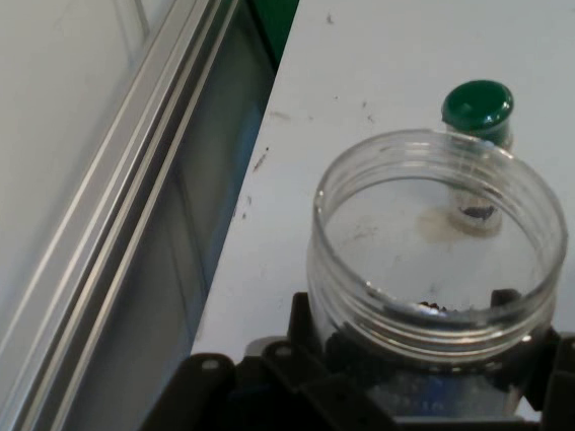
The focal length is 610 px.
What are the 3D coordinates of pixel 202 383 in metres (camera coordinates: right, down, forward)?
(-0.018, 0.035, 0.129)

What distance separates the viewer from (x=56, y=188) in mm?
603

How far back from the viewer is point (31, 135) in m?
0.58

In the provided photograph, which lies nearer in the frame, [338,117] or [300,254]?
[300,254]

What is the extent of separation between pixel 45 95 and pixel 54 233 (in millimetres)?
142

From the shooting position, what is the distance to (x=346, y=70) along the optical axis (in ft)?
1.81

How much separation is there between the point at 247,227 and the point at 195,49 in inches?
12.20

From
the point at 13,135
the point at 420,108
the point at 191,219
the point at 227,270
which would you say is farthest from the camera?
the point at 191,219

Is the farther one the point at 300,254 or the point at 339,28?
the point at 339,28

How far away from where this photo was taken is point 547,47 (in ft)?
1.61

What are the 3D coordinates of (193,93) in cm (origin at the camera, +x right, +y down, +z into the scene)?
(-10.6, -13.8, 69.5)

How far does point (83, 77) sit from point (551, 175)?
18.56 inches

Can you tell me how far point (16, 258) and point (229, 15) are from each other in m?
0.41

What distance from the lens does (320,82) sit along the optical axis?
0.55m

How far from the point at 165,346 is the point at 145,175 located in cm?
26.7

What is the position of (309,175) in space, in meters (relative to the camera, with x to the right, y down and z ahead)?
(0.018, -0.031, 0.486)

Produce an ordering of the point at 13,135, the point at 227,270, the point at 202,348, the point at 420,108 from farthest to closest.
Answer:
the point at 13,135
the point at 420,108
the point at 227,270
the point at 202,348

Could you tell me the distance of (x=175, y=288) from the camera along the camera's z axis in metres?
0.79

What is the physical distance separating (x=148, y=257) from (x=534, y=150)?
0.47 meters

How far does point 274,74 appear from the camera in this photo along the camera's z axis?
3.797 ft

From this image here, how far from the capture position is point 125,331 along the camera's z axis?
27.00 inches

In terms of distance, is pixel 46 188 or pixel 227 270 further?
pixel 46 188

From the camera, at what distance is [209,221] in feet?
2.91
